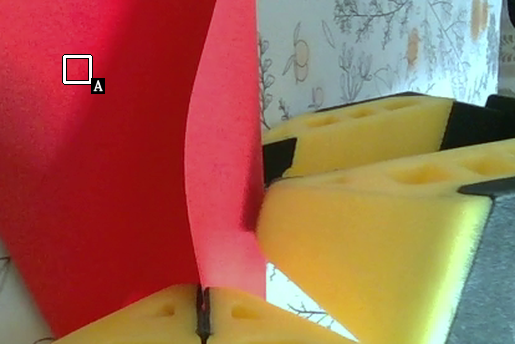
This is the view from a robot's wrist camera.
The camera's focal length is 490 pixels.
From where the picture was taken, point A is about 8.5cm away.
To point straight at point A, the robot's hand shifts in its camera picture up.
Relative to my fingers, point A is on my left.
